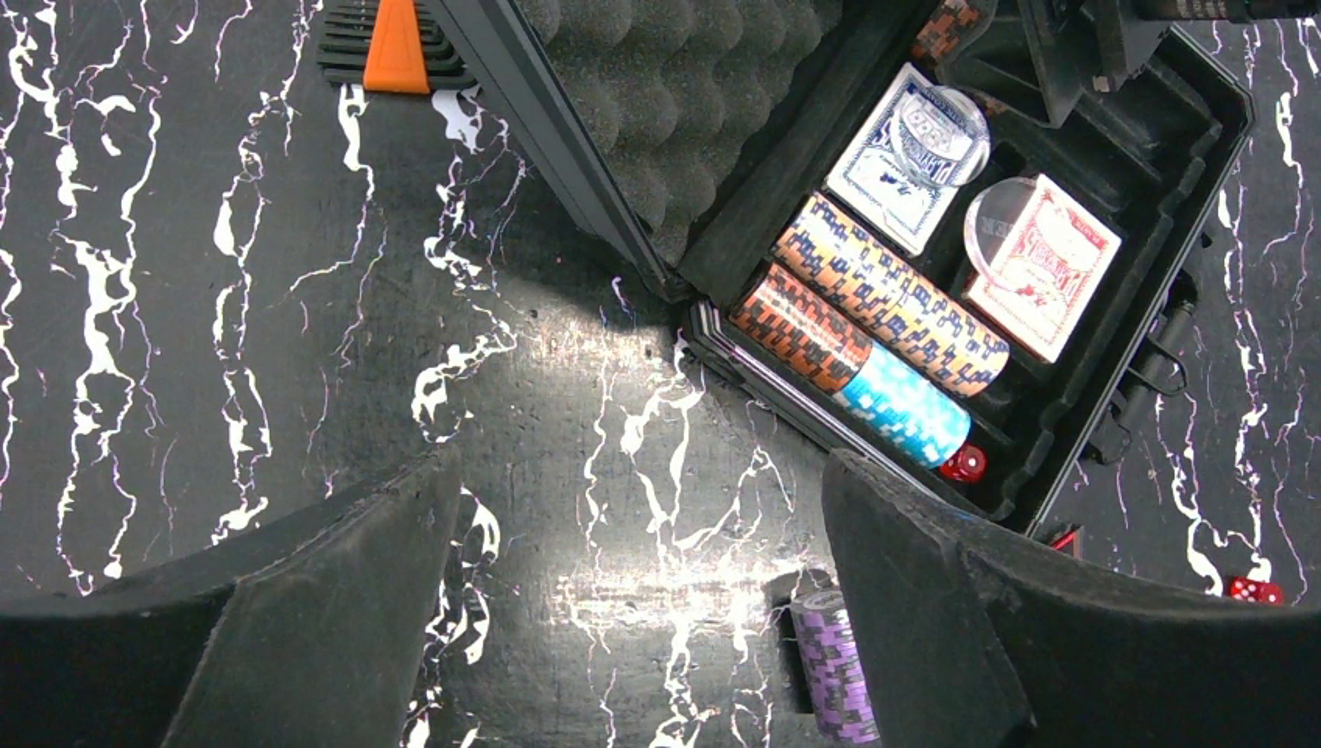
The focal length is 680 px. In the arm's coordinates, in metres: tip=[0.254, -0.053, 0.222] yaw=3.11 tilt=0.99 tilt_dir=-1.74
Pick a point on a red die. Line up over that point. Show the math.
Red die: at (966, 462)
Going straight down, the gripper lands at: (561, 453)
Gap right in the image ≈ 0.217 m
Gap up in the image ≈ -0.005 m
Image right, in the arm's axes = (cos(yaw), sin(yaw)) = (cos(3.11), sin(3.11)) = (-1.000, 0.032)
Image up, in the arm's axes = (-sin(yaw), cos(yaw)) = (-0.032, -1.000)
Move = gap right · image right + gap up · image up = 0.217 · (-1.000, 0.032) + (-0.005) · (-0.032, -1.000) = (-0.217, 0.012) m
Target = tip + move = (0.254, -0.053) + (-0.217, 0.012) = (0.037, -0.041) m
Length of the move = √((-0.217)² + 0.012²) = 0.217 m
Already lined up (within 0.02 m)? 0.217 ≥ 0.02, so no
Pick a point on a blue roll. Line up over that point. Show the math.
Blue roll: at (905, 410)
Going straight down, the gripper lands at: (561, 453)
Gap right in the image ≈ 0.169 m
Gap up in the image ≈ 0.021 m
Image right, in the arm's axes = (cos(yaw), sin(yaw)) = (cos(3.11), sin(3.11)) = (-1.000, 0.032)
Image up, in the arm's axes = (-sin(yaw), cos(yaw)) = (-0.032, -1.000)
Move = gap right · image right + gap up · image up = 0.169 · (-1.000, 0.032) + 0.021 · (-0.032, -1.000) = (-0.170, -0.016) m
Target = tip + move = (0.254, -0.053) + (-0.170, -0.016) = (0.084, -0.069) m
Length of the move = √((-0.170)² + (-0.016)²) = 0.171 m
Already lined up (within 0.02 m)? 0.171 ≥ 0.02, so no
